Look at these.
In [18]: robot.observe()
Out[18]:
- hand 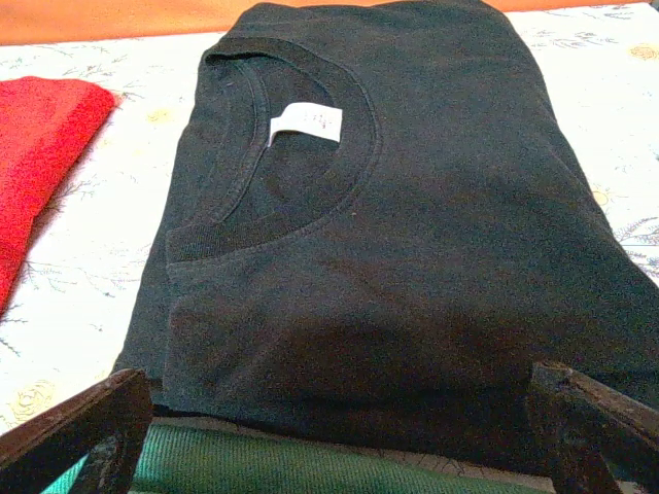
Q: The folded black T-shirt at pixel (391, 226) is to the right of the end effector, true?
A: Yes.
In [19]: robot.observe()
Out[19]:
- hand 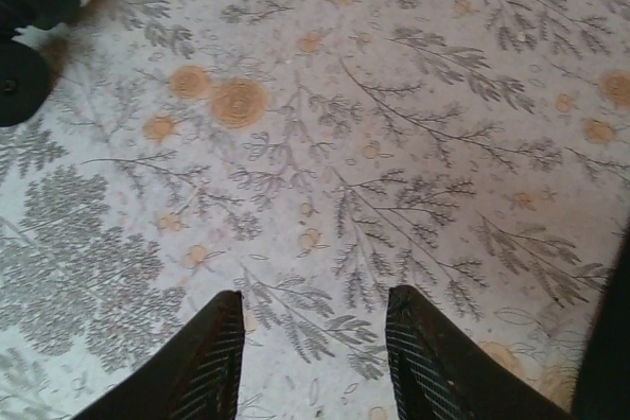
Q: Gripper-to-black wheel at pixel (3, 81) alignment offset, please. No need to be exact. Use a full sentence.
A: Before approaching the black wheel at pixel (3, 81), the arm must first move 19 centimetres to the left and 1 centimetre up.
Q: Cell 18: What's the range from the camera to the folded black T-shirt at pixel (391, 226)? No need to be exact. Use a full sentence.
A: The folded black T-shirt at pixel (391, 226) lies at roughly 20 centimetres from the camera.
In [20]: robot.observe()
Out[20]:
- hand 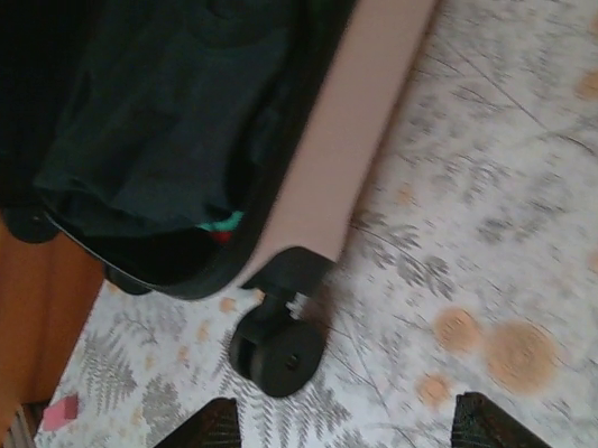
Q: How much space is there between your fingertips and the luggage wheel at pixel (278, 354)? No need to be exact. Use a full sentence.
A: The gap between the jaw tips and the luggage wheel at pixel (278, 354) is about 20 centimetres.
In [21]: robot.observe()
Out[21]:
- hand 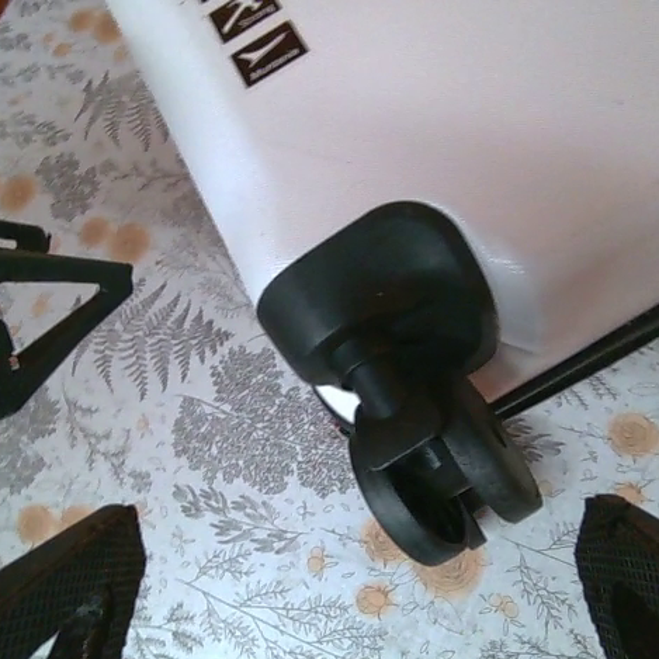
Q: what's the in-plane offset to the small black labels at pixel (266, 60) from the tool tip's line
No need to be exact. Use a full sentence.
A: Pointing the fingers straight at the small black labels at pixel (266, 60) calls for a shift of 3 centimetres to the left and 7 centimetres up.
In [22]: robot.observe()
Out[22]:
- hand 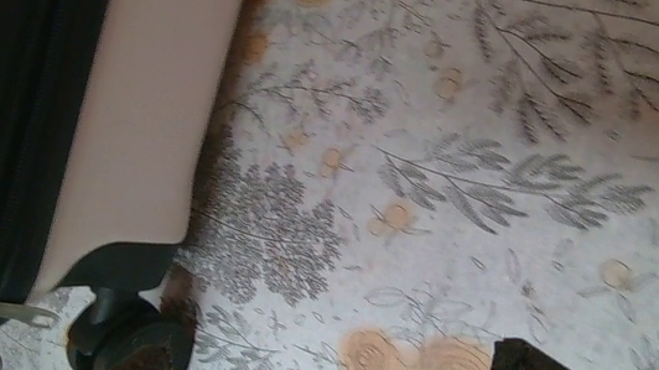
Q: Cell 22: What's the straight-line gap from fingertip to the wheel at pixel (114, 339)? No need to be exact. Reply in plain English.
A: Distance from the fingertips to the wheel at pixel (114, 339): 20 centimetres.
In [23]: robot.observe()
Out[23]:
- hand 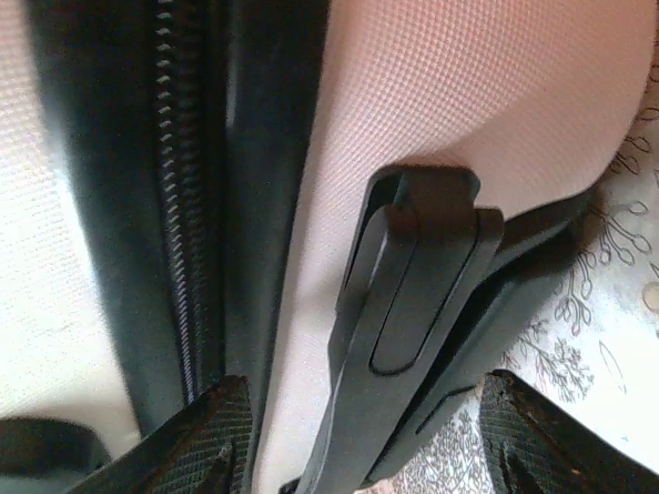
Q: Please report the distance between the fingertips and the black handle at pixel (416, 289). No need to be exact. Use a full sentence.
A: The distance from the fingertips to the black handle at pixel (416, 289) is 3 centimetres.
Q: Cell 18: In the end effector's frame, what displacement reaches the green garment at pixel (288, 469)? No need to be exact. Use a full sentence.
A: Your fingertips get to the green garment at pixel (288, 469) if you move the hand 2 centimetres to the left, 5 centimetres down and 1 centimetre forward.
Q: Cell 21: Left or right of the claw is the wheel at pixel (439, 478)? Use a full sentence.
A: With the gripper as reference, the wheel at pixel (439, 478) sits to the right.
